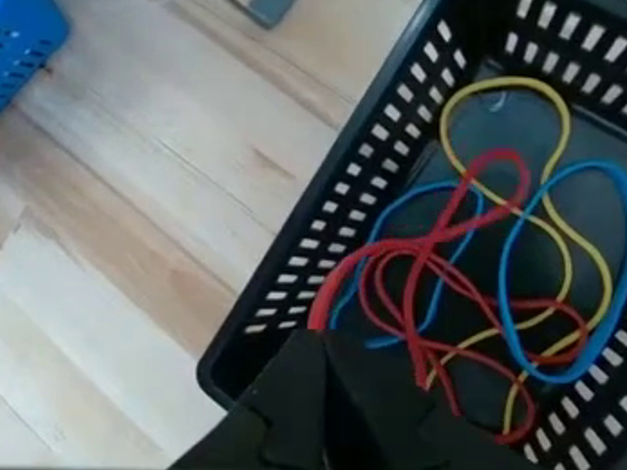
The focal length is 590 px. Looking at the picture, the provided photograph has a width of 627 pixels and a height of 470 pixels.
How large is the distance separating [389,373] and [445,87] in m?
0.14

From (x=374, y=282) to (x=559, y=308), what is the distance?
0.206 feet

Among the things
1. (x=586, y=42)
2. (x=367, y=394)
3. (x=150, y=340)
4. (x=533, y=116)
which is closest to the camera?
(x=367, y=394)

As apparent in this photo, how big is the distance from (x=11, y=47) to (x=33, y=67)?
2.7 centimetres

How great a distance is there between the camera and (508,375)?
0.21m

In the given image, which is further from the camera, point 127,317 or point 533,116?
point 127,317

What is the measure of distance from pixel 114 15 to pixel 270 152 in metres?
0.10

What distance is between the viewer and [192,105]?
0.24 metres

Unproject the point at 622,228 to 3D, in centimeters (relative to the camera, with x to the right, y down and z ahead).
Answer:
(10.0, -0.2, 20.0)

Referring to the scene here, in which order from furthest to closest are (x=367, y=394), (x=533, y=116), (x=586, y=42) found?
1. (x=533, y=116)
2. (x=586, y=42)
3. (x=367, y=394)

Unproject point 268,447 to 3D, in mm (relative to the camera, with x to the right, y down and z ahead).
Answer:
(-5, 23, 62)

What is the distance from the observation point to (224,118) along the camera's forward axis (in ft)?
0.79

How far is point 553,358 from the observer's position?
20.1cm

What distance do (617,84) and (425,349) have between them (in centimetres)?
10.5

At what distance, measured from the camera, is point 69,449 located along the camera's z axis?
26.4 cm

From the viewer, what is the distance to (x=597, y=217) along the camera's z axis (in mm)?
202

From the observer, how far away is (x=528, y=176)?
207 millimetres

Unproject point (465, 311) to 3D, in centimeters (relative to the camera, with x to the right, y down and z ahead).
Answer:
(5.4, 2.8, 21.4)

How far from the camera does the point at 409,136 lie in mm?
201

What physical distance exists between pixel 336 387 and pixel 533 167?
5.86 inches

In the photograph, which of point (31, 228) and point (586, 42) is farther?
point (31, 228)

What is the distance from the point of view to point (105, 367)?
0.848 ft

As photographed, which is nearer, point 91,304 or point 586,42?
point 586,42
